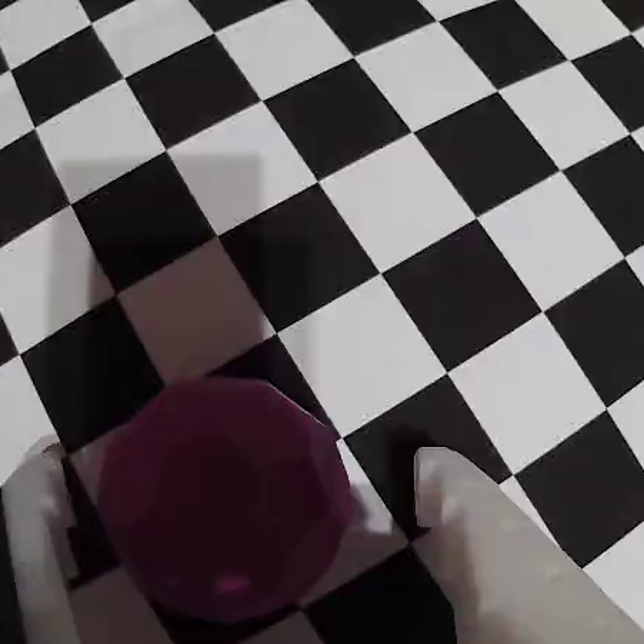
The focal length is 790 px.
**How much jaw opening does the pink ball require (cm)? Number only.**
3.2

